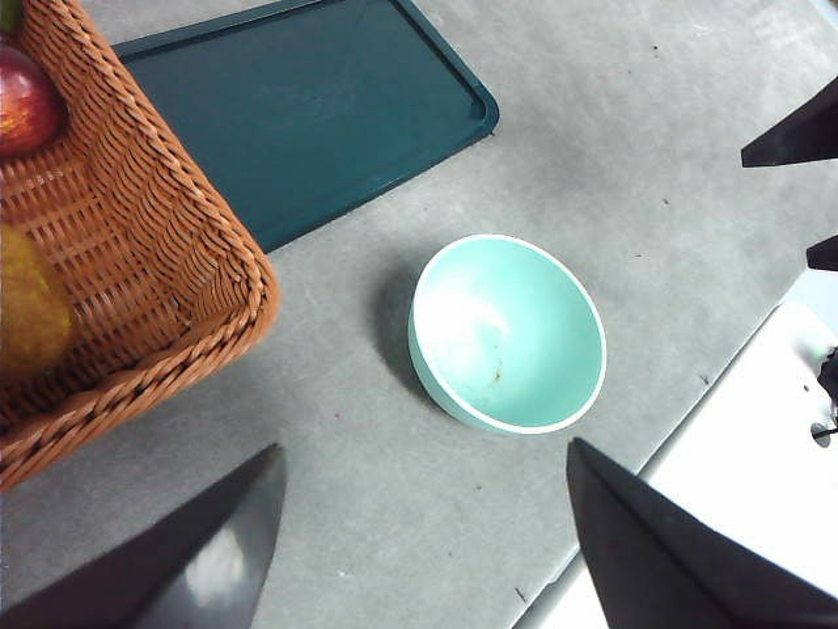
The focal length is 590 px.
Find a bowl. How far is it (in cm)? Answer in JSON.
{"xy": [510, 334], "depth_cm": 40.1}
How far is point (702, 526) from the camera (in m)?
0.087
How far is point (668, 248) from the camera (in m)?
0.494
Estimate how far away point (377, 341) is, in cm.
36.3
